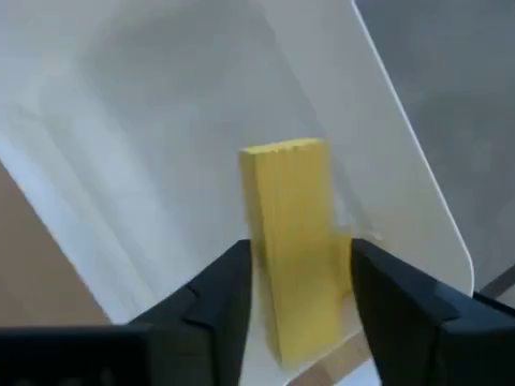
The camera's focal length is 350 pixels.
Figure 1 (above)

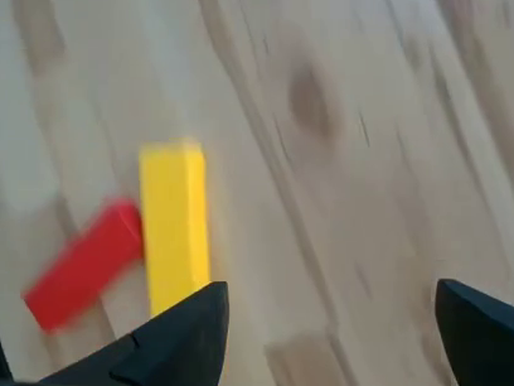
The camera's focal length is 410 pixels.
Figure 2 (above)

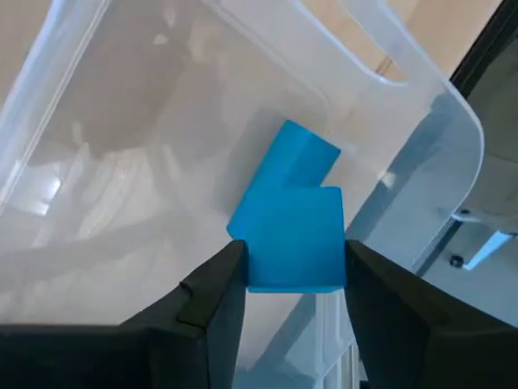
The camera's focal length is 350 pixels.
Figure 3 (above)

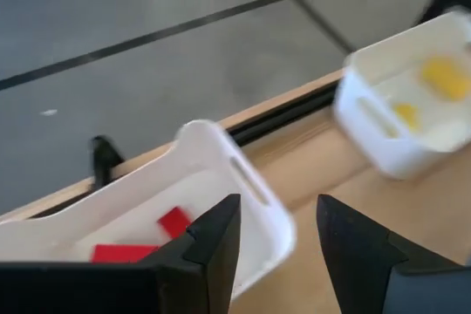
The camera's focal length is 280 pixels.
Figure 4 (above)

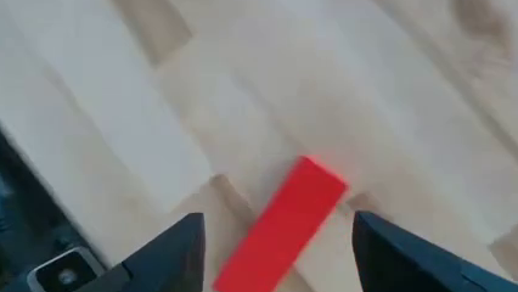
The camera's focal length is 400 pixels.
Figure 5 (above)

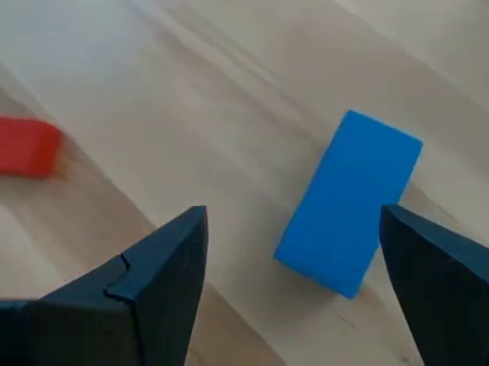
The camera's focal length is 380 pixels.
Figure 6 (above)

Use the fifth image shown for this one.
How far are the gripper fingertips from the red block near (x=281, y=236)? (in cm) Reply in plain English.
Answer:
It measures 10.6cm.
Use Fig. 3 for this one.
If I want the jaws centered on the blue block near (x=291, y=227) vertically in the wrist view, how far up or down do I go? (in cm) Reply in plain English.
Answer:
Jog 1.1cm up.
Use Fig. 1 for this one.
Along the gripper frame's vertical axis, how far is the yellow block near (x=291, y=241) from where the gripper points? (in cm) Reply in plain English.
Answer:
Around 0.6cm up, I think.
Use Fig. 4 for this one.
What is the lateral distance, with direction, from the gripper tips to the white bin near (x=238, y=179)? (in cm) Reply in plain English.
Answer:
Roughly 2.9cm left for the white bin near (x=238, y=179).
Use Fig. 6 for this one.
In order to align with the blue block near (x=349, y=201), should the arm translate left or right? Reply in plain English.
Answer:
Right for the blue block near (x=349, y=201).
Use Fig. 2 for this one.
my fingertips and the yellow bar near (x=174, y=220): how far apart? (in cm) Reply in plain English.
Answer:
The gap is 11.3cm.
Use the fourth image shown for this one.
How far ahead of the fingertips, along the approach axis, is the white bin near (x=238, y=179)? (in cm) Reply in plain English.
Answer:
Something like 16.0cm.
